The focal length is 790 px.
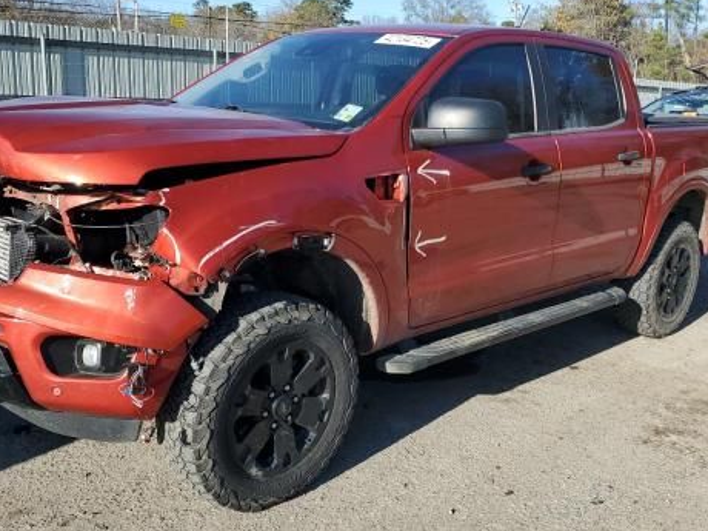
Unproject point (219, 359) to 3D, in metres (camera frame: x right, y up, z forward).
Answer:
(-0.49, -0.34, 2.85)

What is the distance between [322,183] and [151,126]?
684mm

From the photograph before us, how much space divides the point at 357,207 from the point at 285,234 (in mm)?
389

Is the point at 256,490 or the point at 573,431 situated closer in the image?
the point at 256,490

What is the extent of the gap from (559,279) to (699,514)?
1.58 metres

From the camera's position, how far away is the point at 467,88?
3.89 metres

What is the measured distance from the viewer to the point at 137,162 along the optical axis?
2.62 meters

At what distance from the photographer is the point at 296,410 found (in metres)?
3.20

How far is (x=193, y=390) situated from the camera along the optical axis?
9.34 ft

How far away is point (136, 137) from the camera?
2716mm

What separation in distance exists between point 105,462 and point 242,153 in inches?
62.4

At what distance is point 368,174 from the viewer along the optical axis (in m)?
3.27

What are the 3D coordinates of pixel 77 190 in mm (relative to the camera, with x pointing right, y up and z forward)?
(-940, 256, 2668)

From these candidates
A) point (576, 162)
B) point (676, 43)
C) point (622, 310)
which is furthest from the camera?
point (676, 43)

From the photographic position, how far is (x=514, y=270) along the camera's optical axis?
412 cm

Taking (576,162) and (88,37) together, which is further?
(88,37)

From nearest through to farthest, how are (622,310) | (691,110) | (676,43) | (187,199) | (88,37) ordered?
(187,199) → (622,310) → (691,110) → (88,37) → (676,43)

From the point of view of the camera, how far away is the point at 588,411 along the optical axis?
437cm

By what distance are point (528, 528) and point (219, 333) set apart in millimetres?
1466

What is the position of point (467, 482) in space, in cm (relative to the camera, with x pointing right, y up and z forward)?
(50, -97, 351)

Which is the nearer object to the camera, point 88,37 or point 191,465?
point 191,465

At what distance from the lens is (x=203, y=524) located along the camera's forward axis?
3055 mm

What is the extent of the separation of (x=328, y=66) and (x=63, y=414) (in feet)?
6.94
